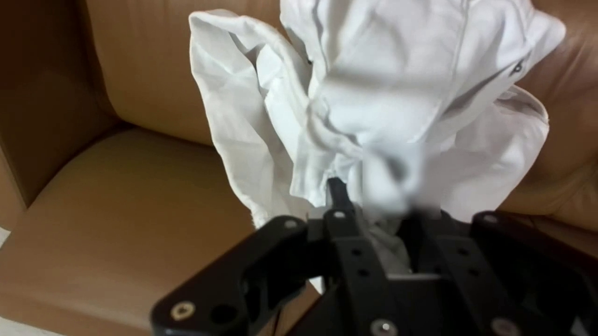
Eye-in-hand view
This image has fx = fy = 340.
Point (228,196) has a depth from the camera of 78 cm.
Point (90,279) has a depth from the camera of 65 cm.
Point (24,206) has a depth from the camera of 73 cm.
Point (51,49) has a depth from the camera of 68 cm.
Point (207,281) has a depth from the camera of 9 cm.
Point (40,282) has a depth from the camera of 64 cm.
